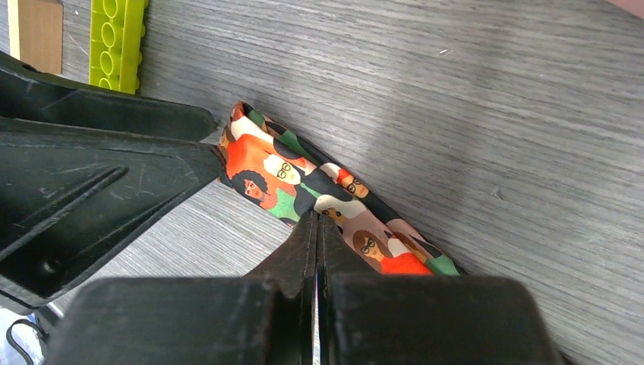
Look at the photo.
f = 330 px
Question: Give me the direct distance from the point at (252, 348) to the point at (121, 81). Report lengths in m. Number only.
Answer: 0.208

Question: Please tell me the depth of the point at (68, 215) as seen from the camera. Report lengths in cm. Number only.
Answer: 11.8

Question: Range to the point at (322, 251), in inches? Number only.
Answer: 3.9

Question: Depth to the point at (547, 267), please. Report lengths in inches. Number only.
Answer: 4.6

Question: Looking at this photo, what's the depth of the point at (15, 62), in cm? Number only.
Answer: 14.3

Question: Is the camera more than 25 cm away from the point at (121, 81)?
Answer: No.

